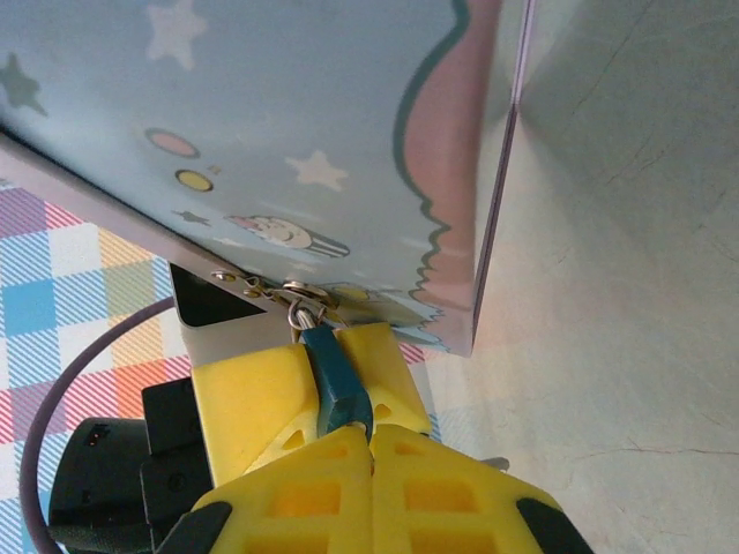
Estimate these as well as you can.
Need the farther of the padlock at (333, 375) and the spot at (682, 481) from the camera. the spot at (682, 481)
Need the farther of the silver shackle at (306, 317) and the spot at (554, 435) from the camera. the spot at (554, 435)
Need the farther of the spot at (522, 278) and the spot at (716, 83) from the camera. the spot at (522, 278)
